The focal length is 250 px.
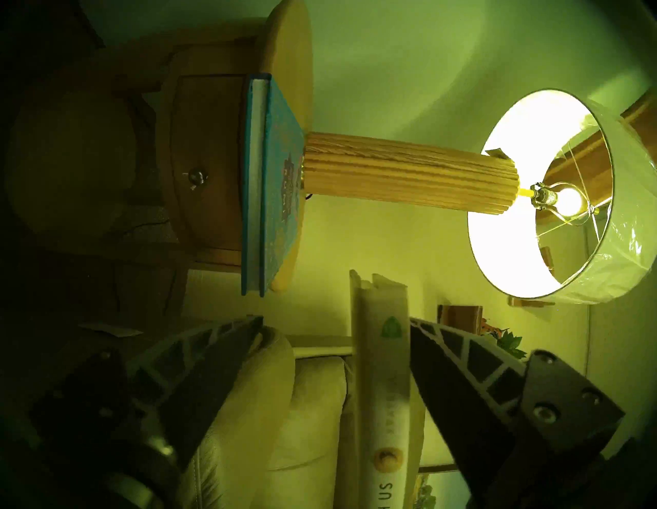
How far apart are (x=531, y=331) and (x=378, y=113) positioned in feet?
4.676

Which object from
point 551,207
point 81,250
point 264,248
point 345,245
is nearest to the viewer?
point 264,248

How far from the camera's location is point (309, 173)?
0.445 metres

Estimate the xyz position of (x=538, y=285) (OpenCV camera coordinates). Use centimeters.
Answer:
(53.1, 8.2, 55.8)

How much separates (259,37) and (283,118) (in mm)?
114

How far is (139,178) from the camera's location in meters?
0.673

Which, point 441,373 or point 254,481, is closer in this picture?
point 441,373

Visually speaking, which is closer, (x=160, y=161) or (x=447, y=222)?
(x=160, y=161)

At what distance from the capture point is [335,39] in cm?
53.9

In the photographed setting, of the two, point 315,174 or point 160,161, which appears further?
point 315,174

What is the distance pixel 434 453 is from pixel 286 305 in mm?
1069

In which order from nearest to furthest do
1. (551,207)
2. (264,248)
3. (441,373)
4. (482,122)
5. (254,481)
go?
(441,373)
(264,248)
(254,481)
(551,207)
(482,122)

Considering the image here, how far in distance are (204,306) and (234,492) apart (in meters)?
1.088

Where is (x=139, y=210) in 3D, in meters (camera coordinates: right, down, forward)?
(-0.598, -0.135, 0.729)

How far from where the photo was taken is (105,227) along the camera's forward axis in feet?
1.860

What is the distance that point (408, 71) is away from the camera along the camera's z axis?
608 millimetres

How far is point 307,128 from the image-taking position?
0.498 metres

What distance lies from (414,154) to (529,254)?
1.734 ft

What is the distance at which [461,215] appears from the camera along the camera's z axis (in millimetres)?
1353

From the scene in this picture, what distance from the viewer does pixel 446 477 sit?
103.2cm

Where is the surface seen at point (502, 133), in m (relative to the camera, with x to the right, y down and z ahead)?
(0.458, -0.310, 0.579)

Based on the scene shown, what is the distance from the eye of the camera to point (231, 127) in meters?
0.237

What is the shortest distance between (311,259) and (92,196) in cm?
91.1
